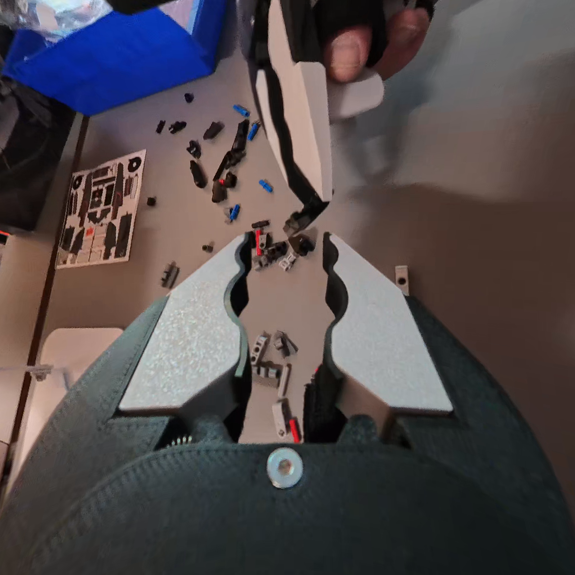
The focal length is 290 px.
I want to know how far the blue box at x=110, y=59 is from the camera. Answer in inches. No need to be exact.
13
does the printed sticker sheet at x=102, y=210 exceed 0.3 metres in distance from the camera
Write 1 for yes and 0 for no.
1
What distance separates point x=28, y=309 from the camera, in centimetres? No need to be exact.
42
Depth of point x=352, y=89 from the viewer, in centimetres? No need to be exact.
15
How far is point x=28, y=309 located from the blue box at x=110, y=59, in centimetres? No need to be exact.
36
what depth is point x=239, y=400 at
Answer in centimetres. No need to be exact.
8
